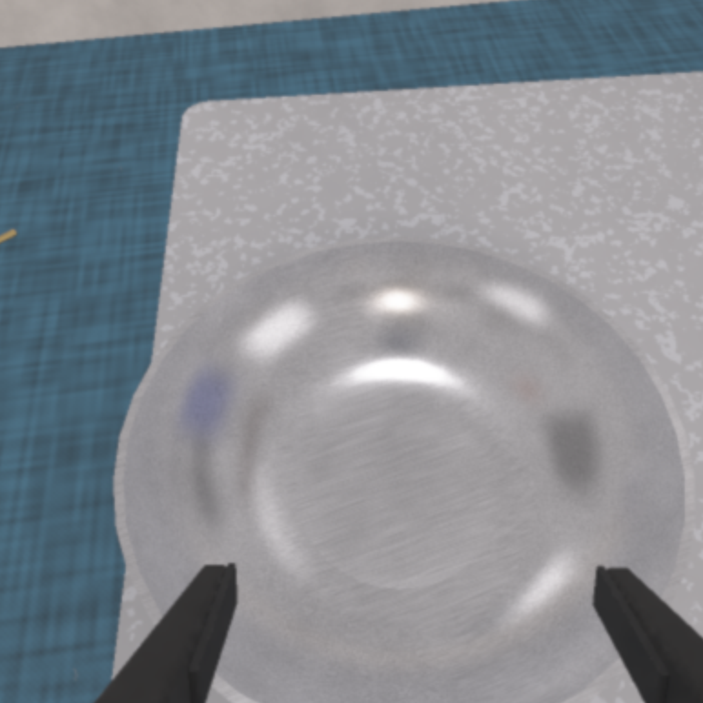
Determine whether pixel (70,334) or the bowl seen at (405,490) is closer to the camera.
The bowl seen at (405,490) is nearer the lens.

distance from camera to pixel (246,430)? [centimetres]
Looks like 26.6 centimetres.

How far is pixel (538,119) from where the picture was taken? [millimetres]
About 397 millimetres.

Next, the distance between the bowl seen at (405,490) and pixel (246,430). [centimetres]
6.6 centimetres

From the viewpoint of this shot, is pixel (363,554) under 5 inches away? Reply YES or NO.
NO

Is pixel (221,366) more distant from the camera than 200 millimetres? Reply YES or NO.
YES

